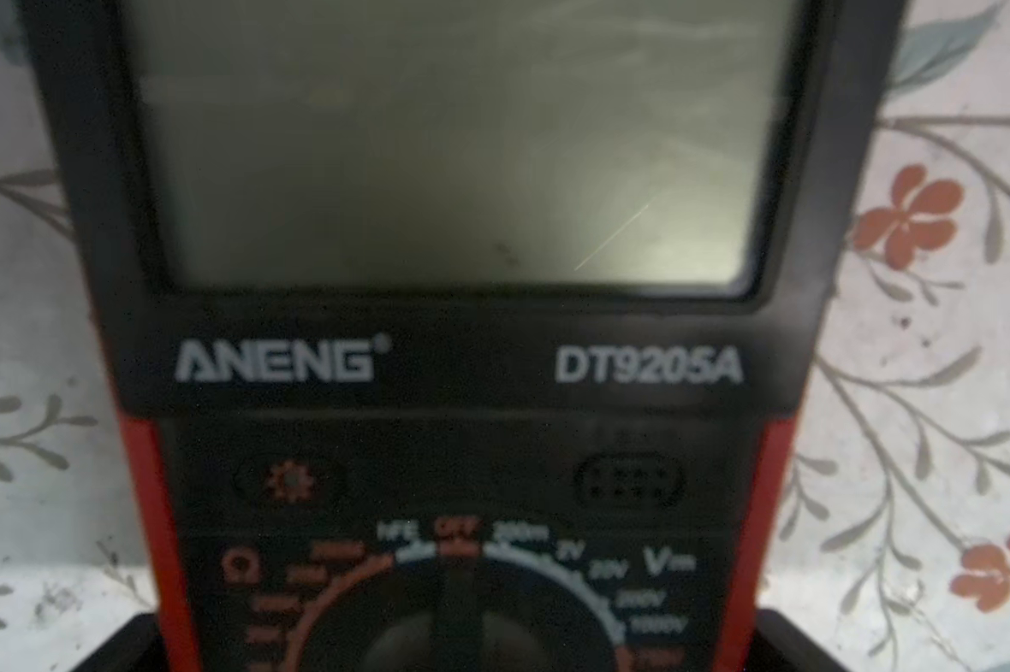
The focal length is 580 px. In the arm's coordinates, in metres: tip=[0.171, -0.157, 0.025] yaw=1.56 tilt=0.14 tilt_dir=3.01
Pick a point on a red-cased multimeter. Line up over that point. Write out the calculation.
Red-cased multimeter: at (458, 70)
Where the gripper would land: (448, 639)
Offset right in the image ≈ 0.000 m
Offset up in the image ≈ 0.081 m
Image right, in the arm's axes = (cos(yaw), sin(yaw)) = (cos(1.56), sin(1.56)) = (0.011, 1.000)
Image up, in the arm's axes = (-sin(yaw), cos(yaw)) = (-1.000, 0.011)
Move = offset right × image right + offset up × image up = 0.000 × (0.011, 1.000) + 0.081 × (-1.000, 0.011) = (-0.081, 0.001) m
New position = tip + move = (0.171, -0.157) + (-0.081, 0.001) = (0.090, -0.156) m
Length of the move = √((-0.081)² + 0.001²) = 0.081 m
Lined up already (within 0.02 m)? 0.081 ≥ 0.02, so no
